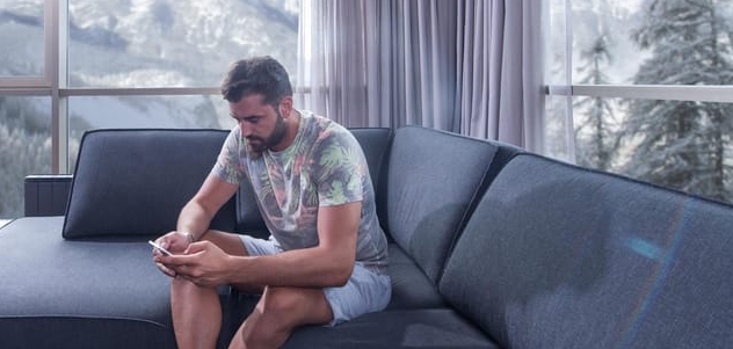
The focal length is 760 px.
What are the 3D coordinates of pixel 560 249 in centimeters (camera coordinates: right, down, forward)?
(33, 13, 131)

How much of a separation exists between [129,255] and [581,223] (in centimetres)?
146

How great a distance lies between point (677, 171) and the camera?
465cm

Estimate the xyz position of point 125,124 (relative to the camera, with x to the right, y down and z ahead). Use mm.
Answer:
(-1418, -294, 4439)

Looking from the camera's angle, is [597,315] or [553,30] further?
[553,30]

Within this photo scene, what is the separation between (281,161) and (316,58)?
6.50 feet

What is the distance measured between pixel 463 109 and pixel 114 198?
5.66 ft

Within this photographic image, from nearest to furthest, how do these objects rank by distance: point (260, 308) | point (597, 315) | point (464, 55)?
1. point (597, 315)
2. point (260, 308)
3. point (464, 55)

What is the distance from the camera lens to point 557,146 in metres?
2.91

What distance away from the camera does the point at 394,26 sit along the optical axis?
12.6ft

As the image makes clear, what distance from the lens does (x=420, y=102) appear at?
3.85 metres

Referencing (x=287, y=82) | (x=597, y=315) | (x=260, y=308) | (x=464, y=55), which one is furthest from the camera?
(x=464, y=55)

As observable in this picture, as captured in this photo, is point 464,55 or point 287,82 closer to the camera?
point 287,82

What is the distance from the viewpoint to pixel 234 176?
215 centimetres

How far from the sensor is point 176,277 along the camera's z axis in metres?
1.77

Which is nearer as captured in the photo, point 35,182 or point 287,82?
point 287,82

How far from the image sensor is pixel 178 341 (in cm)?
175

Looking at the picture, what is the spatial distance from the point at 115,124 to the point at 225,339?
2.90m

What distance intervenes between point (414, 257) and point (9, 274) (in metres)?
1.11

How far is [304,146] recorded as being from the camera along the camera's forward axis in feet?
6.21

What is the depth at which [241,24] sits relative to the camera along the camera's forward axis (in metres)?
4.48

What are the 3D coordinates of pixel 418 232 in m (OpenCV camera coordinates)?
(0.14, 0.16, 2.10)

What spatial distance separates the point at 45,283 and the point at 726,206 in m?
1.63
